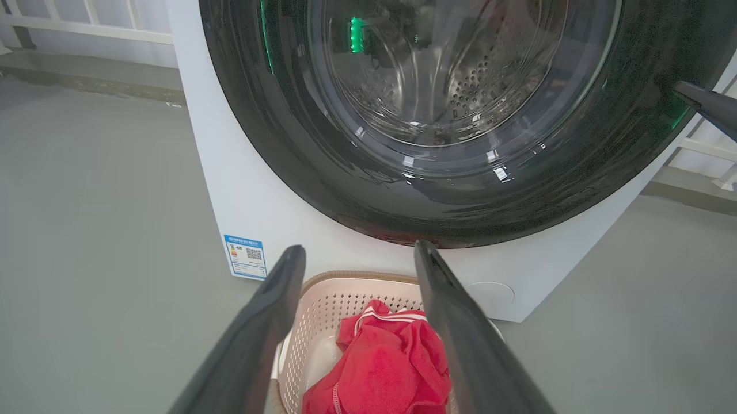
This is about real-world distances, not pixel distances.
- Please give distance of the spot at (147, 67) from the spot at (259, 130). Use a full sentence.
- The 3D distance between the spot at (147, 67) and the spot at (259, 130) comes to 1074 millimetres.
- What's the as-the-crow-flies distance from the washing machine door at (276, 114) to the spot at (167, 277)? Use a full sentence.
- The washing machine door at (276, 114) and the spot at (167, 277) are 422 millimetres apart.
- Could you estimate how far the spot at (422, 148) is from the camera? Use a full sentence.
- Seen from the camera, the spot at (422, 148) lies at a depth of 343 millimetres.
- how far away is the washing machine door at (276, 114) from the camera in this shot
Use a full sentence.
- The camera sees the washing machine door at (276, 114) at a depth of 297 millimetres.
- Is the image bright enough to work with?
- Yes, the scene is evenly and brightly lit.
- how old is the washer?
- Can't tell the washer's age from a photo.
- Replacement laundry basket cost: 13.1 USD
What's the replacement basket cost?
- 13.1 USD
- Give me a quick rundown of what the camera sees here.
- A white front-loading washer with a big dark-rimmed round door stands on a grey floor. Below it, a light perforated basket holding red fabric with white stripes sits between the two dark gripper fingers. White railings are visible at the edges of the view.
